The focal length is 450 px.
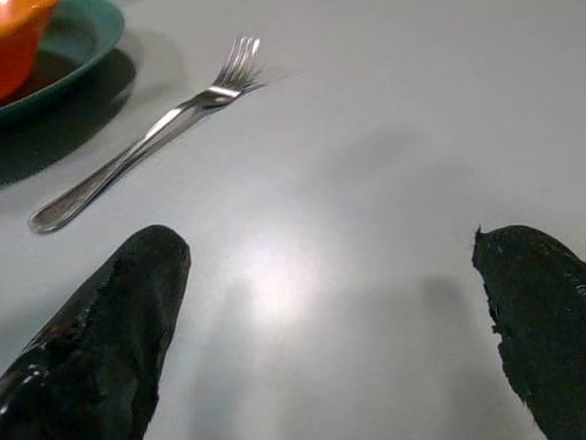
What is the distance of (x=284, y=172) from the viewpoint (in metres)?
0.196

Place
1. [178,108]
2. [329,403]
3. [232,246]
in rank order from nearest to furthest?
[329,403] → [232,246] → [178,108]

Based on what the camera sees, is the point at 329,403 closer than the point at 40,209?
Yes

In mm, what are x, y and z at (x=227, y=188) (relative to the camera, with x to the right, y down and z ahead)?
(-28, -14, 193)

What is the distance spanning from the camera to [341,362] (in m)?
0.139

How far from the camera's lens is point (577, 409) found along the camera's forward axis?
6.8cm

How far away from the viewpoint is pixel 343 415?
12.9cm

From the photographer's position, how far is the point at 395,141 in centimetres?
20.1

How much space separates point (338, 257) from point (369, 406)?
5.3cm

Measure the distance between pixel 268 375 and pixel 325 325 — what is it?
2.4 cm

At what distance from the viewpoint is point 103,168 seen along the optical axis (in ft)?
0.666

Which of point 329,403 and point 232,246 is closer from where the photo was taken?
point 329,403

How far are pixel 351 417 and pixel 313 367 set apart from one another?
1.8 centimetres

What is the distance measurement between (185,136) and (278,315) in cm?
10.9

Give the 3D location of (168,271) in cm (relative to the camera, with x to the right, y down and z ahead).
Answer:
(-2.4, 1.0, 8.9)

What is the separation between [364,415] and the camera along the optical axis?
5.05 inches

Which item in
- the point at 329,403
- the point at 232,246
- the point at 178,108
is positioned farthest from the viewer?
the point at 178,108

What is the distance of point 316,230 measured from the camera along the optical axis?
0.173 meters

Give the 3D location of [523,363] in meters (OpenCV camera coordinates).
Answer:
(0.041, 0.026, 0.080)

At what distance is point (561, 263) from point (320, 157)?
0.136 metres

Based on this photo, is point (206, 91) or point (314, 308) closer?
point (314, 308)

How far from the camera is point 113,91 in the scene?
250 millimetres
